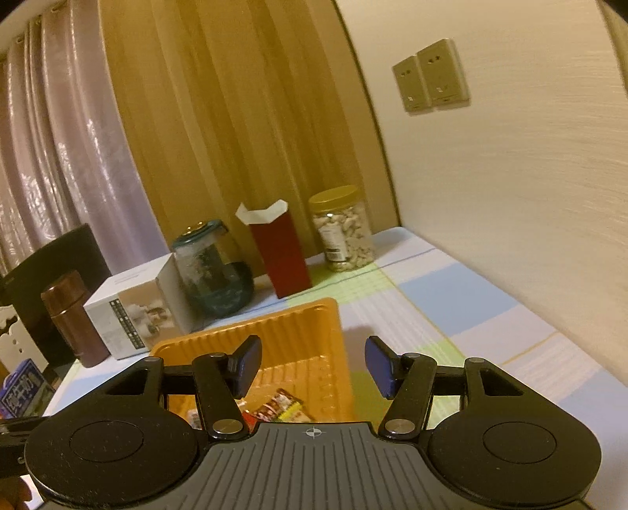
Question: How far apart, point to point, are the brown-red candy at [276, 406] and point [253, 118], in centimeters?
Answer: 49.9 cm

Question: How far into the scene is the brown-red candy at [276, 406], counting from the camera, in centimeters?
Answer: 28.2 cm

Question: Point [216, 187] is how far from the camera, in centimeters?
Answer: 54.9 cm

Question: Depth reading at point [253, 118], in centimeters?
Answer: 51.0 cm

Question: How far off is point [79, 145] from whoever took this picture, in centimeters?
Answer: 108.7 cm

